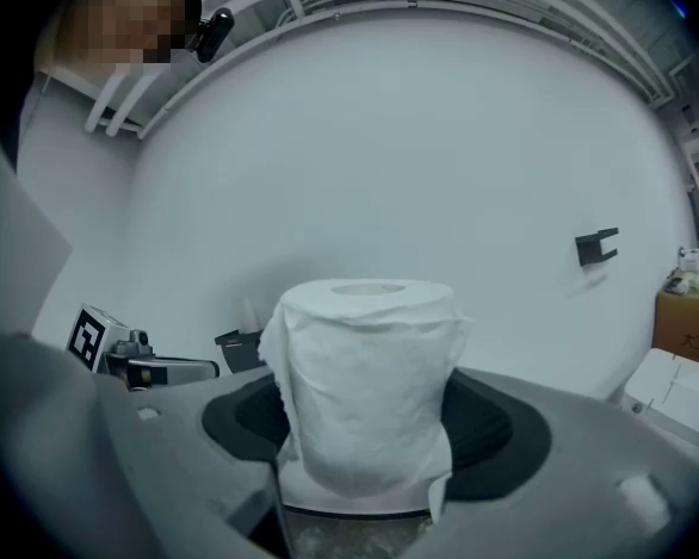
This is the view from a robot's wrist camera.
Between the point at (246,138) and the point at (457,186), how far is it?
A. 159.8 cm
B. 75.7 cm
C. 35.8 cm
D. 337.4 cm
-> B
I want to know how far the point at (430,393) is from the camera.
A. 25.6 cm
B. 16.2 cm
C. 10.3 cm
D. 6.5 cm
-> D
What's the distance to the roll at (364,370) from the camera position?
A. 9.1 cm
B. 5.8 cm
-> B
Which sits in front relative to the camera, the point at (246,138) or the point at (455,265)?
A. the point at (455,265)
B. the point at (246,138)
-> A
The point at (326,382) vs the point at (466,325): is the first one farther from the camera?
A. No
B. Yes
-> A
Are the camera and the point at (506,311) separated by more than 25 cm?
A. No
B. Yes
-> B
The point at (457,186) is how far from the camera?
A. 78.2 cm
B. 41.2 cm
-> B
